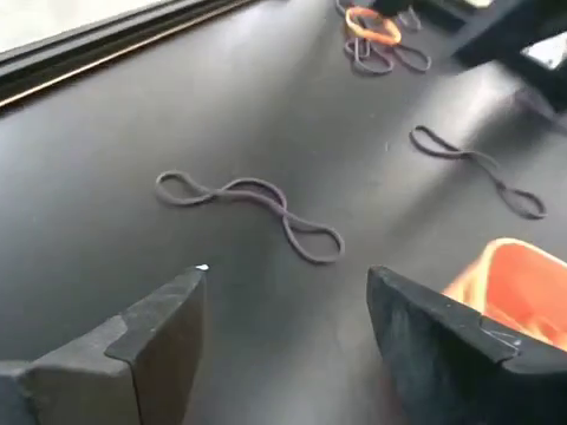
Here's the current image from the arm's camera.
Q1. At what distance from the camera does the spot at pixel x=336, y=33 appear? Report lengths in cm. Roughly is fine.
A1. Its depth is about 43 cm.

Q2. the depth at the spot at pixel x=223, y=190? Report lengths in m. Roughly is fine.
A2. It's roughly 0.26 m from the lens.

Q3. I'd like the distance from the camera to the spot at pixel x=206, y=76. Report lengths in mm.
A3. 324 mm, roughly.

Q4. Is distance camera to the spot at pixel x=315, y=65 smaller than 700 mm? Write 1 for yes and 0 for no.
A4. 1

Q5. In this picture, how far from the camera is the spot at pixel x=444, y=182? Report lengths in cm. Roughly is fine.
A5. It's roughly 34 cm from the lens.

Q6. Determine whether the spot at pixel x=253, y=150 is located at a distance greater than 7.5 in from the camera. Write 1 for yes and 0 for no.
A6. 1

